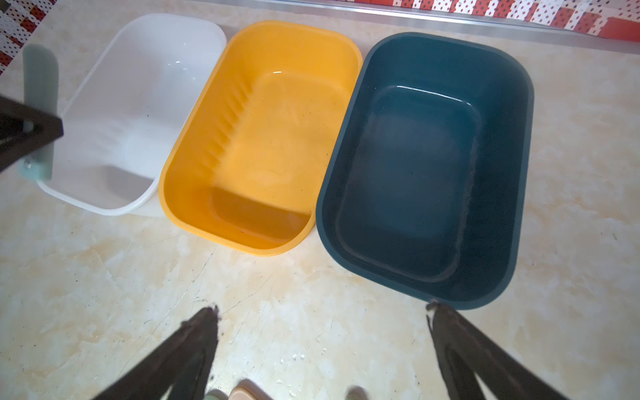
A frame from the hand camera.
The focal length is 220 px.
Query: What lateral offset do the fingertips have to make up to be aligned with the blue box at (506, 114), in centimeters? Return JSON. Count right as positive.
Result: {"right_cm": 19.9}
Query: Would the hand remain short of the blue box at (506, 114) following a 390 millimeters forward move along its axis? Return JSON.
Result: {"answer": false}
